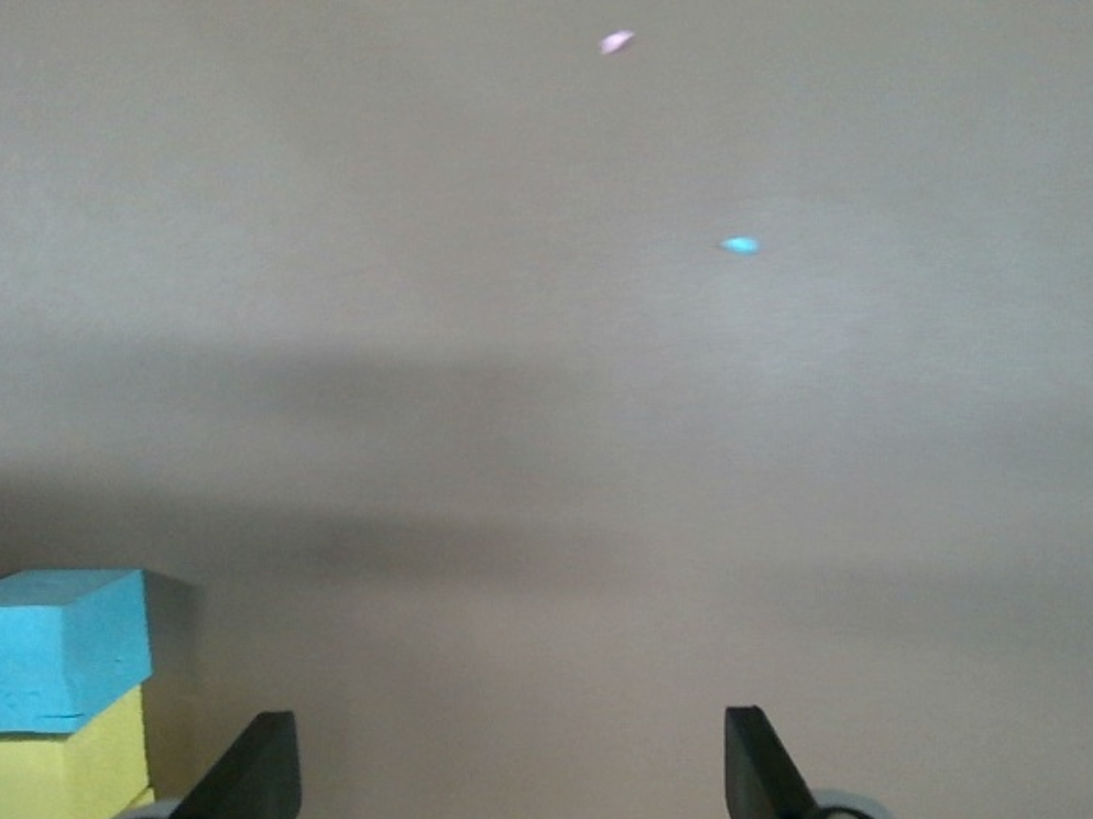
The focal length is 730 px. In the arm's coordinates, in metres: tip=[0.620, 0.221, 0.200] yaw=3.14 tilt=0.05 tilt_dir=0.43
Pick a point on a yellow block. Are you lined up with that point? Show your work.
Yellow block: at (38, 795)
Spot straight below the gripper: (554, 517)
Offset right in the image ≈ -0.233 m
Offset up in the image ≈ -0.115 m
Image right, in the arm's axes = (cos(yaw), sin(yaw)) = (cos(3.14), sin(3.14)) = (-1.000, 0.002)
Image up, in the arm's axes = (-sin(yaw), cos(yaw)) = (-0.002, -1.000)
Move = offset right × image right + offset up × image up = -0.233 × (-1.000, 0.002) + (-0.115) × (-0.002, -1.000) = (0.233, 0.115) m
Target = tip + move = (0.620, 0.221) + (0.233, 0.115) = (0.853, 0.336) m
Length of the move = √(0.233² + 0.115²) = 0.260 m
Lined up (within 0.02 m)? 0.260 ≥ 0.02, so no
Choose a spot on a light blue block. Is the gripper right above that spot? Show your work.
Light blue block: at (51, 641)
Spot straight below the gripper: (554, 517)
Offset right in the image ≈ -0.219 m
Offset up in the image ≈ -0.041 m
Image right, in the arm's axes = (cos(yaw), sin(yaw)) = (cos(3.14), sin(3.14)) = (-1.000, 0.002)
Image up, in the arm's axes = (-sin(yaw), cos(yaw)) = (-0.002, -1.000)
Move = offset right × image right + offset up × image up = -0.219 × (-1.000, 0.002) + (-0.041) × (-0.002, -1.000) = (0.219, 0.041) m
Target = tip + move = (0.620, 0.221) + (0.219, 0.041) = (0.839, 0.262) m
Length of the move = √(0.219² + 0.041²) = 0.223 m
Lined up (within 0.02 m)? 0.223 ≥ 0.02, so no
